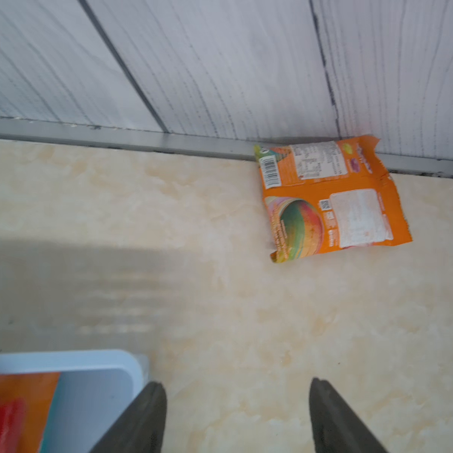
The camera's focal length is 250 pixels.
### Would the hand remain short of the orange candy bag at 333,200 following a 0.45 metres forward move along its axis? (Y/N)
N

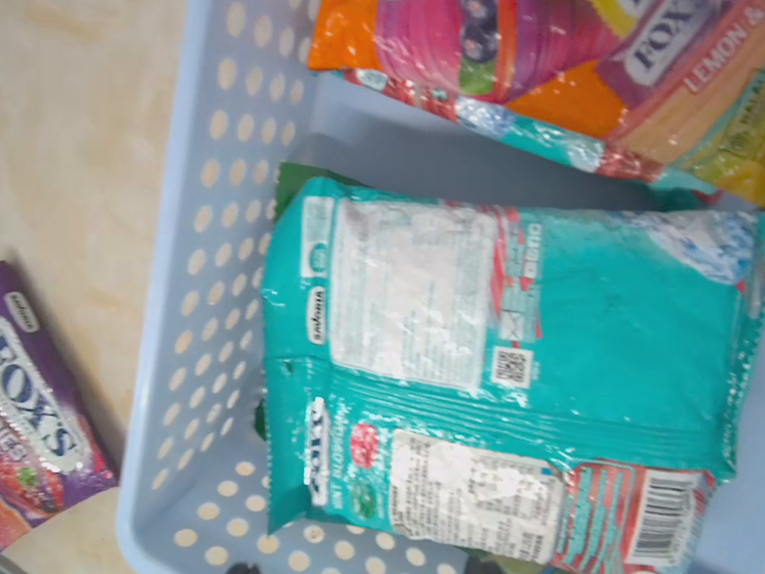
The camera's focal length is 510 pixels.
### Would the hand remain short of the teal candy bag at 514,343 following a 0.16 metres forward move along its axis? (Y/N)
N

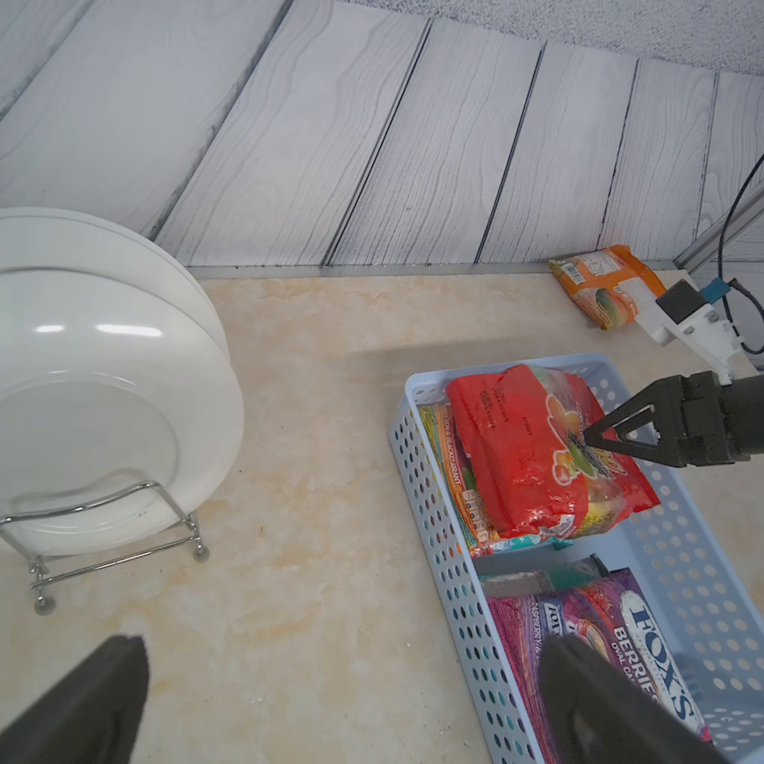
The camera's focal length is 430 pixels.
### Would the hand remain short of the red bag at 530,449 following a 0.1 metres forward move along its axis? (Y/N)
Y

